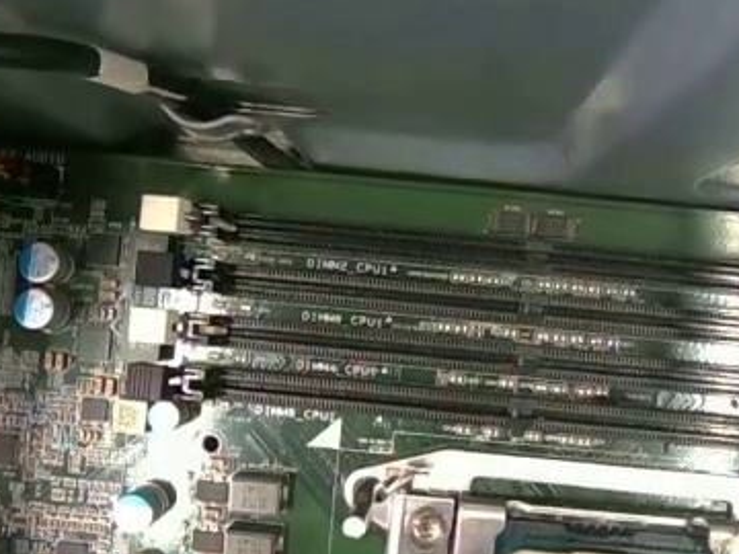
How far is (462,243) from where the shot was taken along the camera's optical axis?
16.5cm

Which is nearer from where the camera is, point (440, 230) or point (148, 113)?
point (148, 113)

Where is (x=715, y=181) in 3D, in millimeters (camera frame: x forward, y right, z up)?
(150, 64, 18)

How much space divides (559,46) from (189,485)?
0.113 metres

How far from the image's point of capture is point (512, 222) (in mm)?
165

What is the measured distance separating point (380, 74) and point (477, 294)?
0.189ft

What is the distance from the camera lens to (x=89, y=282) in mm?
169

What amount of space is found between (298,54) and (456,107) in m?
0.029

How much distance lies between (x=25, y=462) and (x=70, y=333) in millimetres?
29

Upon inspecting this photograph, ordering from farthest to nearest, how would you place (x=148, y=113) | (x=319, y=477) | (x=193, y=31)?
(x=319, y=477) > (x=148, y=113) > (x=193, y=31)

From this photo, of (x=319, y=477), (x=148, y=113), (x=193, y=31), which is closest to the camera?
(x=193, y=31)

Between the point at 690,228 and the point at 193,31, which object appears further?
the point at 690,228

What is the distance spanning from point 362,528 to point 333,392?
0.028m

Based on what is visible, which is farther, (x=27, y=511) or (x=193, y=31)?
(x=27, y=511)

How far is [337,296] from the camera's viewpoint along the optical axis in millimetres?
165

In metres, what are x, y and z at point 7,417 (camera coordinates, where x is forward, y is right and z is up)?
(0.168, -0.075, -0.029)

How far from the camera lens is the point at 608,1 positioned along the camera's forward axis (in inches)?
3.43

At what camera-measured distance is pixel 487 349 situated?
0.535 feet

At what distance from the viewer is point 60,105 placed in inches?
5.60

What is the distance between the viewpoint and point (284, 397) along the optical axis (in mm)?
165

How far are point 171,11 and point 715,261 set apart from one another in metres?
0.114

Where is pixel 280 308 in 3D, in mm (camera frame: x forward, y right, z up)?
(164, -18, -7)

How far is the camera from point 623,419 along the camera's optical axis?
161 millimetres
